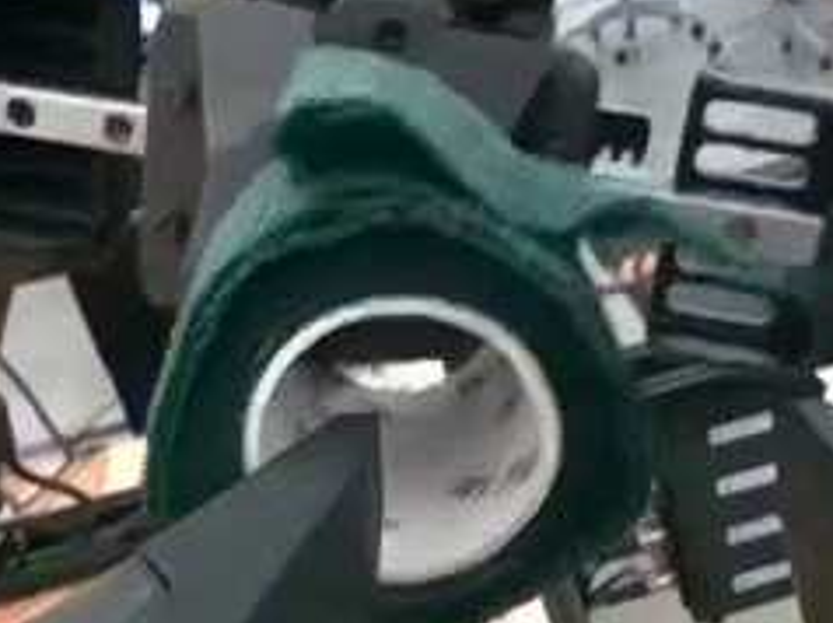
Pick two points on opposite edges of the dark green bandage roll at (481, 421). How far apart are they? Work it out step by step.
Real size ≈ 5.0 cm
Edges: (203, 254), (635, 513)
Size in pixels = √((635 − 203)² + (513 − 254)²) = 504 px
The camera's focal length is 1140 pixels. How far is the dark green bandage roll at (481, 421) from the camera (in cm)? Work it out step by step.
Depth = focal length × real size ÷ size in pixels = 1140 × 5.0 ÷ 504 = 11.3 cm
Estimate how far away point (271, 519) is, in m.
0.077
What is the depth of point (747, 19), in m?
4.178
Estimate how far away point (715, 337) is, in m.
0.229
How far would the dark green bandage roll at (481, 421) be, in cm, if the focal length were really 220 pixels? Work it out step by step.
Depth = focal length × real size ÷ size in pixels = 220 × 5.0 ÷ 504 = 2.2 cm
